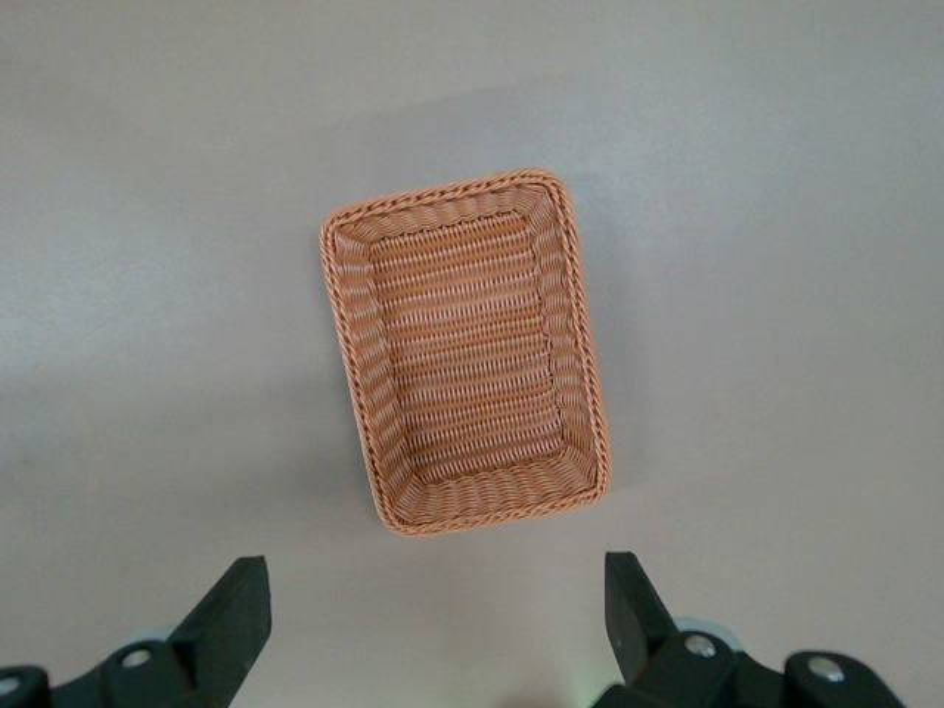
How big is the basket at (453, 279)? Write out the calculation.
True span: about 33.9 cm
Edge pixels: (437, 188), (504, 521)
Span in the image = sqrt((504 - 437)^2 + (521 - 188)^2) = 340 px
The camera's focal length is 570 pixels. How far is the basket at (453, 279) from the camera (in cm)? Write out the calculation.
Distance = focal length * true span / span in the image = 570 * 33.9 / 340 = 56.8 cm
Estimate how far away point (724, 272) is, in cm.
60.4
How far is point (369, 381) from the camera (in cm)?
58.7
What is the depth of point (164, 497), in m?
0.657
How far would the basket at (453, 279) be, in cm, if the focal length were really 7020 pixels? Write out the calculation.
Distance = focal length * true span / span in the image = 7020 * 33.9 / 340 = 699.9 cm
